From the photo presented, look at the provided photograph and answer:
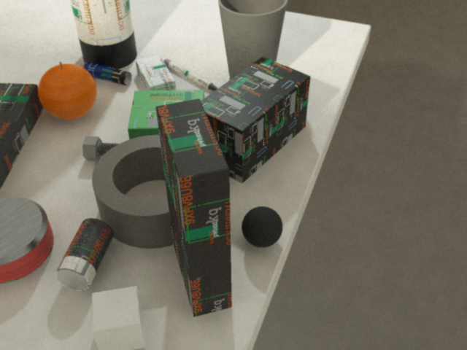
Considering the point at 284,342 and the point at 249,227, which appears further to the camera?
the point at 284,342

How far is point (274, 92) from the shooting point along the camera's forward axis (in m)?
0.615

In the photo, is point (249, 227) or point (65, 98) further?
point (65, 98)

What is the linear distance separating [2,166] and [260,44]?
329 mm

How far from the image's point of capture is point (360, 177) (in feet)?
5.986

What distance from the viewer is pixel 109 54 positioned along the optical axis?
76.3 centimetres

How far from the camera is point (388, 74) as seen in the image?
2.245m

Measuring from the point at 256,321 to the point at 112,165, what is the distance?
211 mm

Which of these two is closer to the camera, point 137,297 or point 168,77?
point 137,297

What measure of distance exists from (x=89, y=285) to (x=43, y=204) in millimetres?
133

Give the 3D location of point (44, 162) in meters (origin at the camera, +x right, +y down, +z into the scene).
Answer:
(-0.216, -0.015, 0.648)

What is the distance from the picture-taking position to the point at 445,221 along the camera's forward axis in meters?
1.688

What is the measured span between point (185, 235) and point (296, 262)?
1197 mm

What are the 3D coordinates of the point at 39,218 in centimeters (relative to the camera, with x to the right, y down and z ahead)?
(-18.4, 4.1, 53.9)

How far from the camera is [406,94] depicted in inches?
84.51

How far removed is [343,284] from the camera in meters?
1.528

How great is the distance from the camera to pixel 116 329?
0.453m
